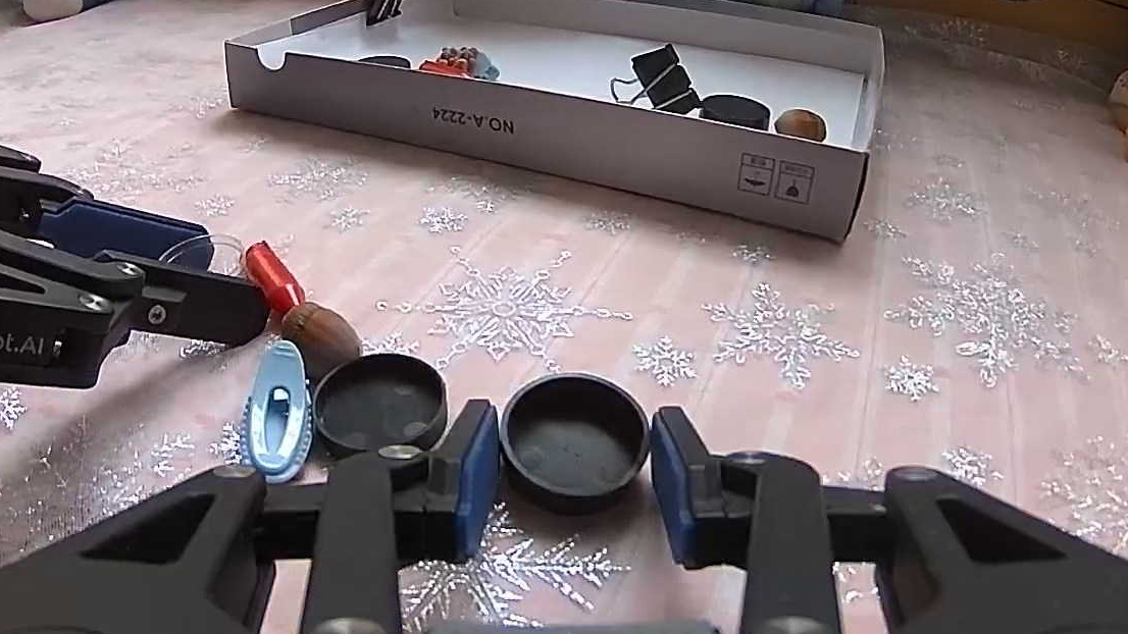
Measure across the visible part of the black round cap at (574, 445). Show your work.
Real size: about 3.0 cm
Edge pixels: (574, 374), (574, 515)
Apparent size = 515 - 374 = 141 px
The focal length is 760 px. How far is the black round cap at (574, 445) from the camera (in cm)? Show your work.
Distance = focal length * real size / apparent size = 760 * 3.0 / 141 = 16.2 cm
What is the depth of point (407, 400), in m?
0.183
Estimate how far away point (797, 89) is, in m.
0.410
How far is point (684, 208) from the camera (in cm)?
28.2
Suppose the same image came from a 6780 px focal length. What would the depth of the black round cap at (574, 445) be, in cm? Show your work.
Distance = focal length * real size / apparent size = 6780 * 3.0 / 141 = 144.3 cm
